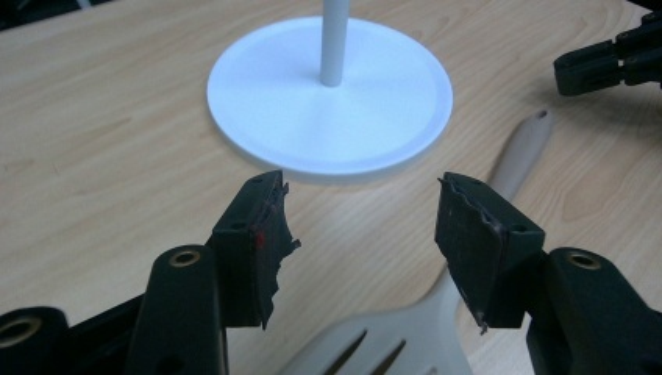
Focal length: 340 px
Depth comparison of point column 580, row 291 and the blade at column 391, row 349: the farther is the blade at column 391, row 349.
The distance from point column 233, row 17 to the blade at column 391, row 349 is 36.2cm.
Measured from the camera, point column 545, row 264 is 7.0cm away.
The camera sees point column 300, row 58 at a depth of 31.5cm.
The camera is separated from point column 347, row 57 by 32.0cm.
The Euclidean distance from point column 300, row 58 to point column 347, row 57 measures 4.4cm.
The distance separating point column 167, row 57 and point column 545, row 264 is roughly 35.7cm.
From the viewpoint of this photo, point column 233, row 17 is 37.2cm away.
